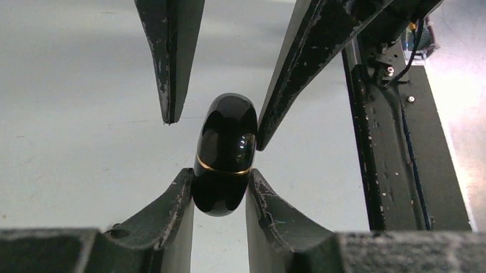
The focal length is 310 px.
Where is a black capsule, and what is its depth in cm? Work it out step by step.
Location: (227, 140)
Edge pixels: (215, 216), (235, 93)
Size in the image = sqrt((235 - 215)^2 + (216 - 93)^2) = 125 px
Actual size: about 5.2 cm
Distance from the camera = focal length * actual size / size in the image = 310 * 5.2 / 125 = 12.9 cm
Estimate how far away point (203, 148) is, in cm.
11.9
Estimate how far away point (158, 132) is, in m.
0.43
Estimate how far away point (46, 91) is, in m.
0.44
